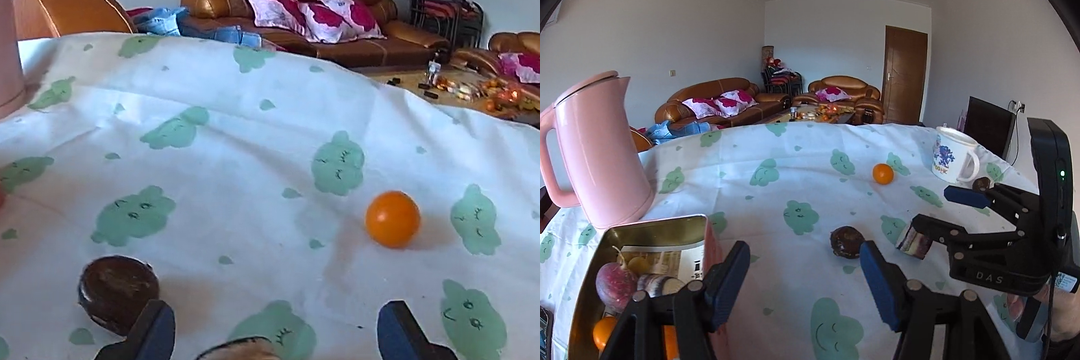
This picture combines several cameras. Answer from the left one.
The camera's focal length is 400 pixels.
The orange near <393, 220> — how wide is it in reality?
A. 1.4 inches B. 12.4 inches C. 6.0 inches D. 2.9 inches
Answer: A
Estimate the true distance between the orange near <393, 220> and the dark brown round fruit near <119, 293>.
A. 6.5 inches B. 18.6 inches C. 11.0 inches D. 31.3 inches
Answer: A
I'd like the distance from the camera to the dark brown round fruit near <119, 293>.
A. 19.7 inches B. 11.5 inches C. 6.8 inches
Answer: C
